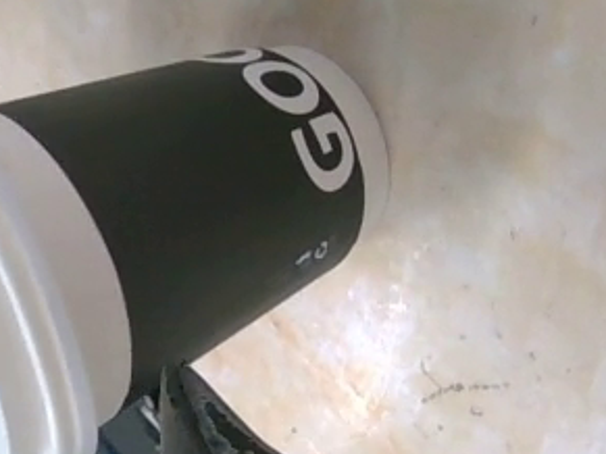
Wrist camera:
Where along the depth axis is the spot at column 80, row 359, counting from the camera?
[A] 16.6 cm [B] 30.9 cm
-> [A]
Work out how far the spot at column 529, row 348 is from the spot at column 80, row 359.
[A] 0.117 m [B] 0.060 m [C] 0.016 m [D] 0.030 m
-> [A]
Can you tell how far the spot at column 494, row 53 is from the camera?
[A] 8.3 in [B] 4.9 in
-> [A]
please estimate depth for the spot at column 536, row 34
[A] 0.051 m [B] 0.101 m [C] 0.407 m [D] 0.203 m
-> [D]
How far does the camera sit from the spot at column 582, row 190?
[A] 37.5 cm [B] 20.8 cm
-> [B]
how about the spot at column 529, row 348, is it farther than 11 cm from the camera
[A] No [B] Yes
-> [B]
